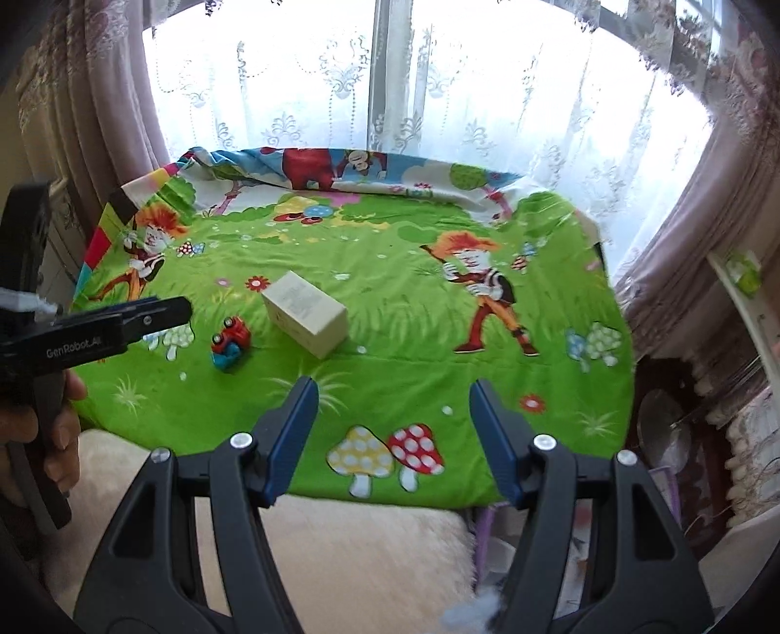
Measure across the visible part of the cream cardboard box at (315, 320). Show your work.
Actual size ≈ 11.0 cm
Edge pixels: (271, 284), (342, 342)
Size in pixels = √((342 − 271)² + (342 − 284)²) = 92 px
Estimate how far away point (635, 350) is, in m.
0.878
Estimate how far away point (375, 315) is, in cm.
38.6
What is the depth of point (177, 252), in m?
0.436
